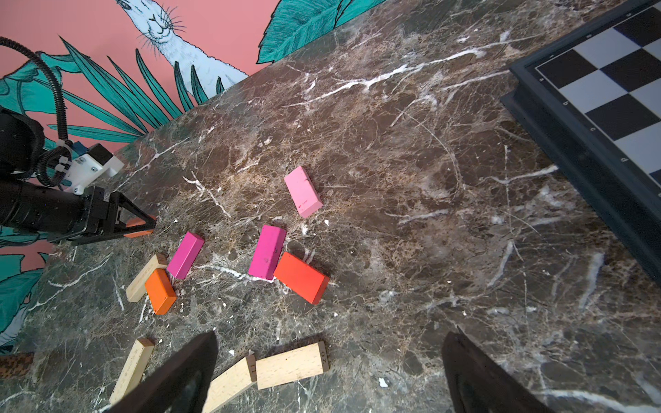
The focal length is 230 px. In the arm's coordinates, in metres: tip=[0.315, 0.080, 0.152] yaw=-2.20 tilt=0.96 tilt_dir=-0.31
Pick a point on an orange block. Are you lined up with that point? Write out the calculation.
Orange block: pixel (306, 281)
Where the gripper would land if lowered vertically: (391, 335)
Error right in the image ≈ -0.082 m
Error up in the image ≈ 0.047 m
Image right, in the arm's axes = (cos(yaw), sin(yaw)) = (cos(-2.20), sin(-2.20)) = (-0.589, -0.808)
Image up, in the arm's axes = (-sin(yaw), cos(yaw)) = (0.808, -0.589)
Move = error right × image right + error up × image up = -0.082 × (-0.589, -0.808) + 0.047 × (0.808, -0.589) = (0.086, 0.039) m
Target = tip + move = (0.315, 0.080) + (0.086, 0.039) = (0.401, 0.119) m
Distance to move = √(0.086² + 0.039²) = 0.094 m
Lined up (within 0.02 m)? 0.094 ≥ 0.02, so no
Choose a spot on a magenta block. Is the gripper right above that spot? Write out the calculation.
Magenta block: pixel (191, 244)
Where the gripper would land if lowered vertically: (391, 335)
Error right in the image ≈ -0.278 m
Error up in the image ≈ 0.108 m
Image right, in the arm's axes = (cos(yaw), sin(yaw)) = (cos(-2.20), sin(-2.20)) = (-0.589, -0.808)
Image up, in the arm's axes = (-sin(yaw), cos(yaw)) = (0.808, -0.589)
Move = error right × image right + error up × image up = -0.278 × (-0.589, -0.808) + 0.108 × (0.808, -0.589) = (0.251, 0.161) m
Target = tip + move = (0.315, 0.080) + (0.251, 0.161) = (0.566, 0.241) m
Distance to move = √(0.251² + 0.161²) = 0.298 m
Lined up (within 0.02 m)? 0.298 ≥ 0.02, so no
